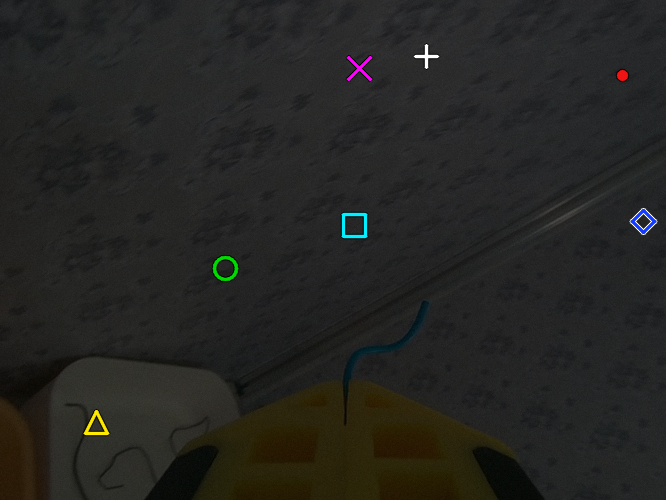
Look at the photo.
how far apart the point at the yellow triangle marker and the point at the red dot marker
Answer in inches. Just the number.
25.6
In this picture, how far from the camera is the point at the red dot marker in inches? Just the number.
15.0
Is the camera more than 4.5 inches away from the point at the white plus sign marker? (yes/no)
Yes.
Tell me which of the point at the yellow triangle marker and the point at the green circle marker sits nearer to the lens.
point at the green circle marker
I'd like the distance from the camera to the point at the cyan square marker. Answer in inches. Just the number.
16.3
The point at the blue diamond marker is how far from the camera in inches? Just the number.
23.2
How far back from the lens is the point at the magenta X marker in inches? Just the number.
9.5
